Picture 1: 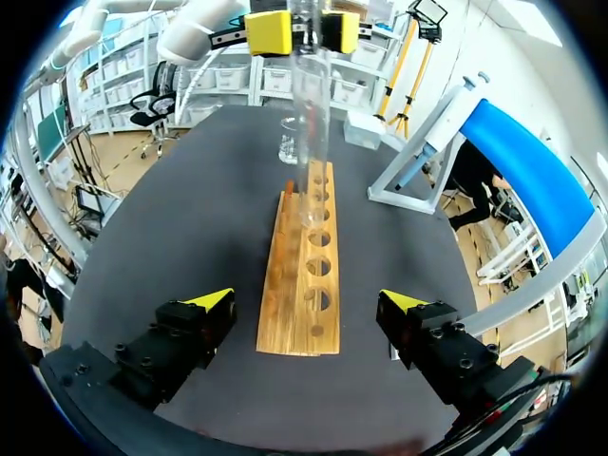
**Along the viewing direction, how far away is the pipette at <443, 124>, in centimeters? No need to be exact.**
19 cm.

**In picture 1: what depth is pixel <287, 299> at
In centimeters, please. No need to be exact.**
21 cm.

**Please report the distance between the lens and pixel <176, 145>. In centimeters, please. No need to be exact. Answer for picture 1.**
40 cm.

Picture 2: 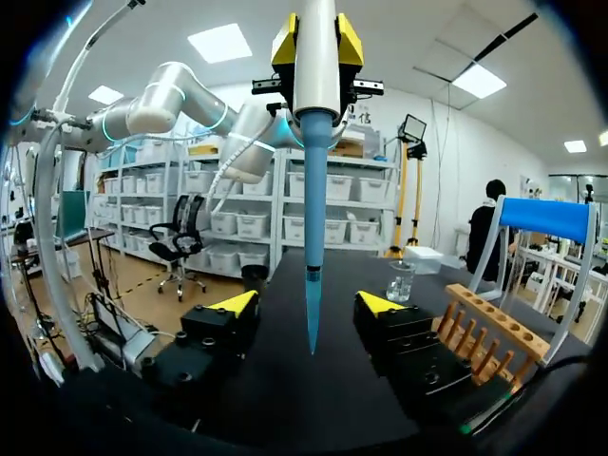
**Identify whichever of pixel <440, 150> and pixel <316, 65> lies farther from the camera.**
Pixel <440, 150>.

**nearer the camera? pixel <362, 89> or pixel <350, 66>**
Pixel <350, 66>.

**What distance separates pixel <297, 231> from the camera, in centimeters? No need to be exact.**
191 cm.

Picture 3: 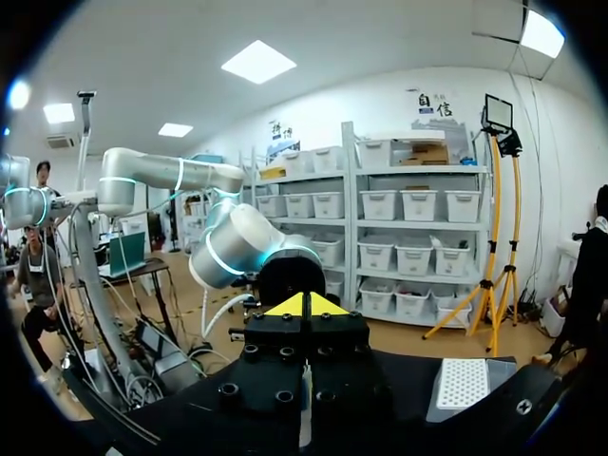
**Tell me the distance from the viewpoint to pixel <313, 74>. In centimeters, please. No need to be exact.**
190 cm.

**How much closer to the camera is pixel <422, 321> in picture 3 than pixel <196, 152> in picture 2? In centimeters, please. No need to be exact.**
61 cm.

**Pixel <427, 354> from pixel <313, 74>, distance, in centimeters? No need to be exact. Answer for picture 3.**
298 cm.

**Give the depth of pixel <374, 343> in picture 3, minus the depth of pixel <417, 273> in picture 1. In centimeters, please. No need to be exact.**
105 cm.

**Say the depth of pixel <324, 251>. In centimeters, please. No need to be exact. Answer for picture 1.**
18 cm.

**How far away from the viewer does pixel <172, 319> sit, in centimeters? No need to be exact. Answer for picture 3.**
156 cm.

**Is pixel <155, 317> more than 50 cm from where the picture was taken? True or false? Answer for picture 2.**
True.

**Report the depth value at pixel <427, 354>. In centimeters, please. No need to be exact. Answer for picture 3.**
106 cm.

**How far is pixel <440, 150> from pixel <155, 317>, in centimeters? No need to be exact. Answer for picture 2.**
369 cm.

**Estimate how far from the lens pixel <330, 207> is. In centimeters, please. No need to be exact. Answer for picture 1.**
22 cm.

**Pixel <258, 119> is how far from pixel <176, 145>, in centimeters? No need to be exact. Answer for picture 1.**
27 cm.

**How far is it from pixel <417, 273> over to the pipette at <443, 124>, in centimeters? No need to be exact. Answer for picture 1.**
23 cm.

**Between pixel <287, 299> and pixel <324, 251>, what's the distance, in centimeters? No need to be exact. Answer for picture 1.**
8 cm.

